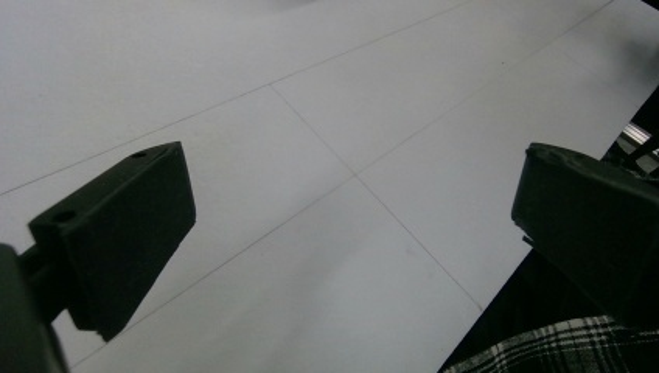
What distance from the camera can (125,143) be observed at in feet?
0.634

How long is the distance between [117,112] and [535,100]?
331 millimetres

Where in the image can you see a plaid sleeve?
(536, 350)

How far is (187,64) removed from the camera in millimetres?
235

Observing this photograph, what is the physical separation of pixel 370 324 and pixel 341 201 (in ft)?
0.234

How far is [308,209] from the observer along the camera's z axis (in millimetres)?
198

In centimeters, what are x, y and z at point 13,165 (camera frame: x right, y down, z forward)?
(-16.4, -1.1, 17.3)

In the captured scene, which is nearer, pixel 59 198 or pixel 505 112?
pixel 59 198

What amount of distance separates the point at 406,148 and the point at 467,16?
20.9 cm

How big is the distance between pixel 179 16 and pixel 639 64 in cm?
48.0

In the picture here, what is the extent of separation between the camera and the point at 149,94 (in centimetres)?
21.6

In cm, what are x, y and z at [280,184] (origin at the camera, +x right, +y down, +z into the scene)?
(-2.9, -0.2, 20.3)

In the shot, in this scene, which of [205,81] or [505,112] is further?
[505,112]

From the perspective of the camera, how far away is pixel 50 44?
0.715 feet

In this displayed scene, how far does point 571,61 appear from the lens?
352 mm

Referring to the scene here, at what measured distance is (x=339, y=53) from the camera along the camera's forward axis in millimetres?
277

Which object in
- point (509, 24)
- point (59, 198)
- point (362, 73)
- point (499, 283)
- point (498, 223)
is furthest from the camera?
point (509, 24)

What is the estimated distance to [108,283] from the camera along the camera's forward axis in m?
0.062
